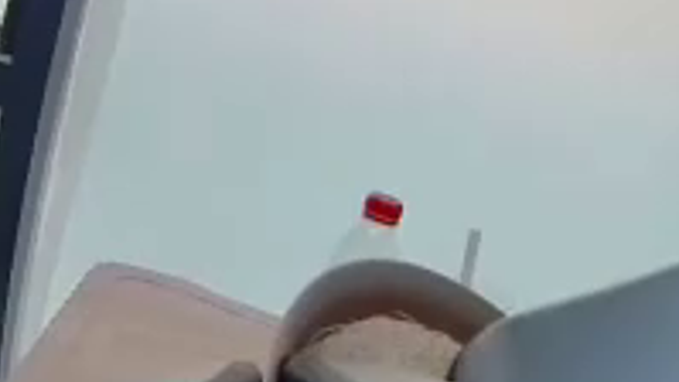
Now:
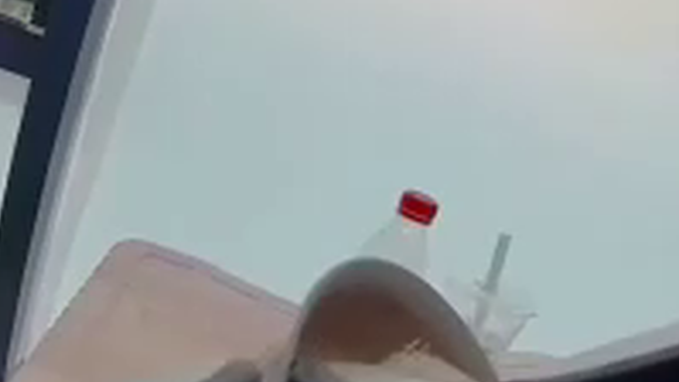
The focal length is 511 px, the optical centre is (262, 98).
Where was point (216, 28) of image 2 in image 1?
[183, 46]
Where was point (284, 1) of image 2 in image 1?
[249, 14]
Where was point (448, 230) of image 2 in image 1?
[414, 229]
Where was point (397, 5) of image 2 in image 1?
[361, 10]
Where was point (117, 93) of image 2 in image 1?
[89, 117]
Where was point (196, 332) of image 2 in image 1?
[174, 350]
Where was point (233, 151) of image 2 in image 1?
[208, 167]
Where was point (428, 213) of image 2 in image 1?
[393, 214]
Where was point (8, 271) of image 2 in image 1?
out of view
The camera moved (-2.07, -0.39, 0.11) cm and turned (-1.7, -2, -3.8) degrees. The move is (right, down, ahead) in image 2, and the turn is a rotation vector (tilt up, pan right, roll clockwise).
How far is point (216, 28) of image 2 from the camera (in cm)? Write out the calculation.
Match in image 1: (183, 46)
Lens distortion: small
With the camera's turn undone = (183, 46) rotated by (1.7, 2, 3.8) degrees = (205, 26)
Parallax in x = 205 - 216 = -11 px
Pixels from centre = 205 - 262 = -57 px
Depth = (focal length * move right - pixels from centre * move ahead) / parallax = (511 * (-2.07) - (-57) * 0.11) / (-11) = (-1057.77 - (-6.27)) / (-11) = -1051.5 / (-11) = 95.6 cm
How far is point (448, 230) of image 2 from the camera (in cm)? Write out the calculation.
Match in image 1: (414, 229)
Lens distortion: too large to triangulate
Depth by eye ≈ 97.1 cm
